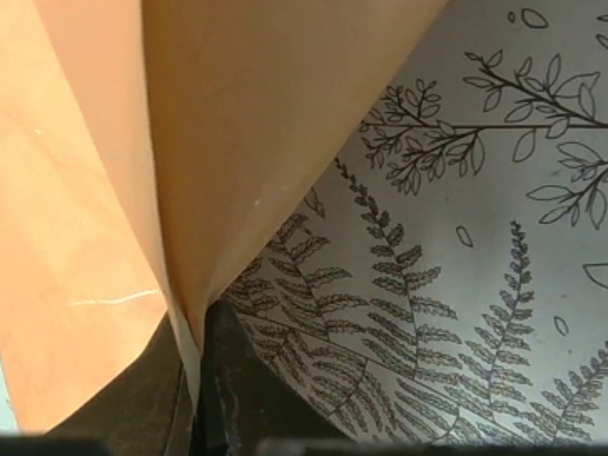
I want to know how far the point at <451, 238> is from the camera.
Roughly 6.3 in from the viewpoint.
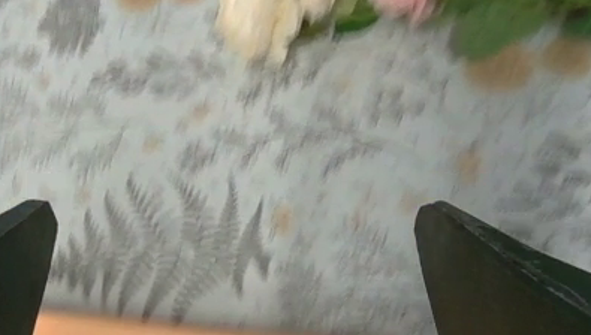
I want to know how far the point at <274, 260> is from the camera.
Roughly 15.7 in from the viewpoint.
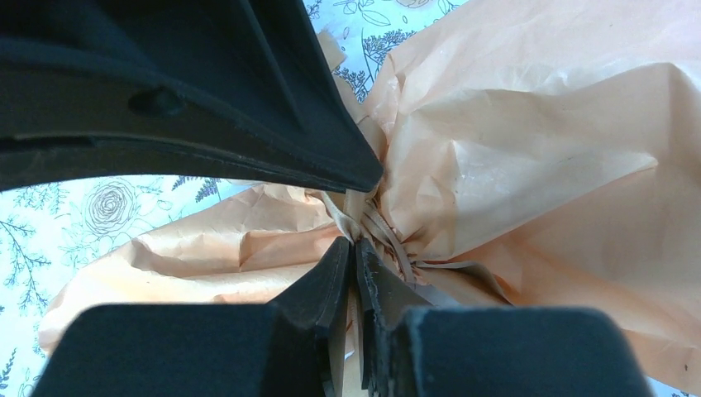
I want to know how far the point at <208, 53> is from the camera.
Roughly 3.6 in from the viewpoint.
